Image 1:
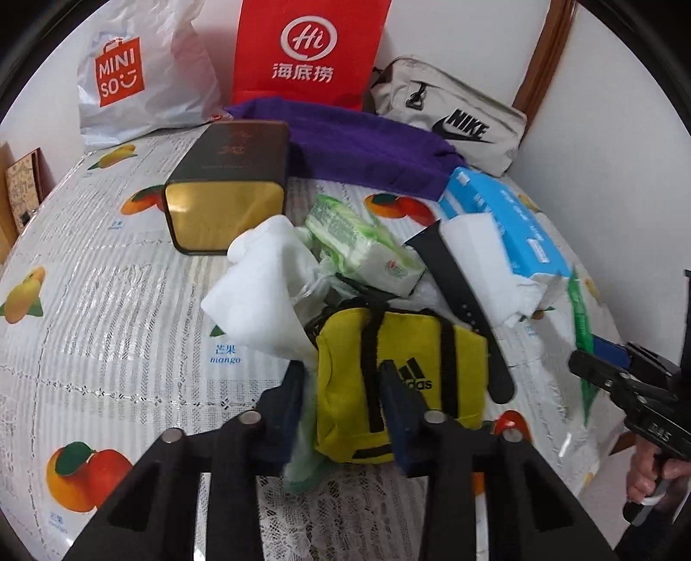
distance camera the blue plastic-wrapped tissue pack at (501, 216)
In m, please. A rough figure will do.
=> 0.20 metres
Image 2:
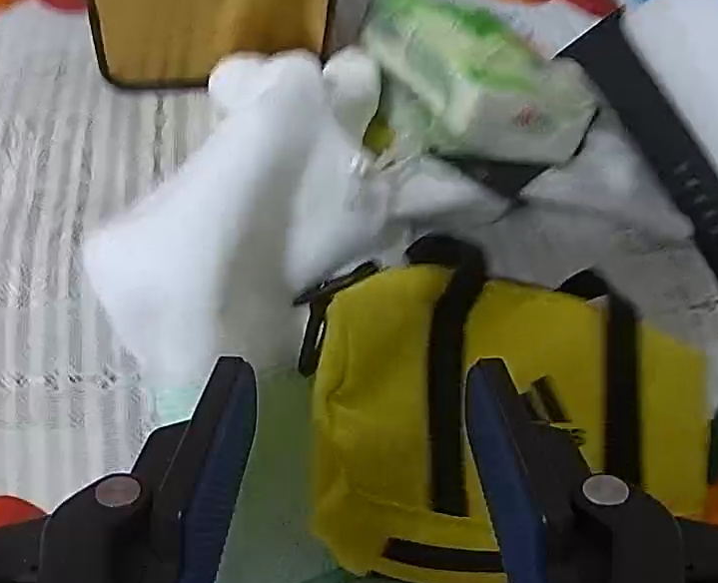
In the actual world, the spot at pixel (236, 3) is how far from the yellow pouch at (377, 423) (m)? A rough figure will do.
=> 0.13 metres
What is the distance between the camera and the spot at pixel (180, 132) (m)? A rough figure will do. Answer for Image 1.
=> 0.29 metres
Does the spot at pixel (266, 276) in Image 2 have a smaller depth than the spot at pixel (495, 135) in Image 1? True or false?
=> true
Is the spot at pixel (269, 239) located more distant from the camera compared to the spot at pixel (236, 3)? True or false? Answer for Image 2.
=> false
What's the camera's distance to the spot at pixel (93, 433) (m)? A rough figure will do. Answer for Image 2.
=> 0.14 metres
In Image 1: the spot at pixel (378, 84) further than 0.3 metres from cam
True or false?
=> true
